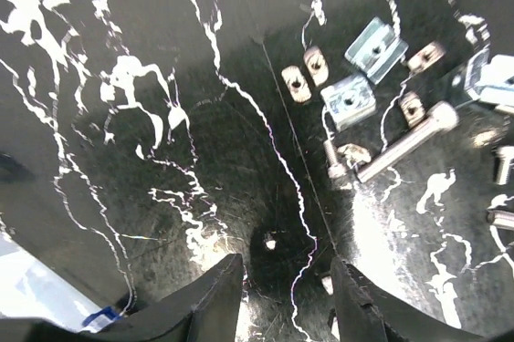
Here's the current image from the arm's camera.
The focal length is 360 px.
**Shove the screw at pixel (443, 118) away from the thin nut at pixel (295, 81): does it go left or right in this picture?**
Right

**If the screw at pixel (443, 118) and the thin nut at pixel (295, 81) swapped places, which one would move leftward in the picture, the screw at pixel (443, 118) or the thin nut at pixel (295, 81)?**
The screw

